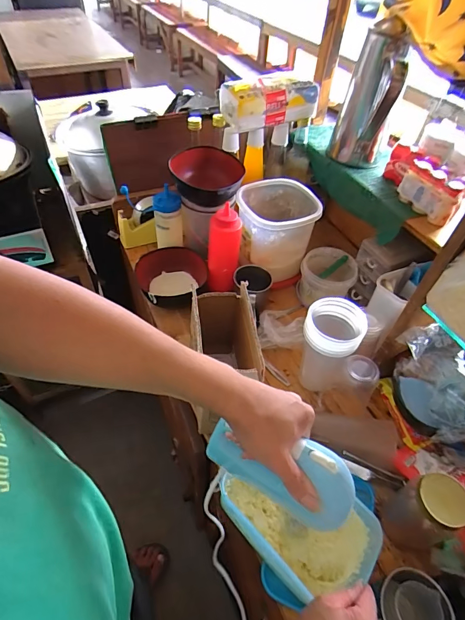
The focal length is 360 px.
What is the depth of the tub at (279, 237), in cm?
83.6
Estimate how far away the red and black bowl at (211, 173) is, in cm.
79.4
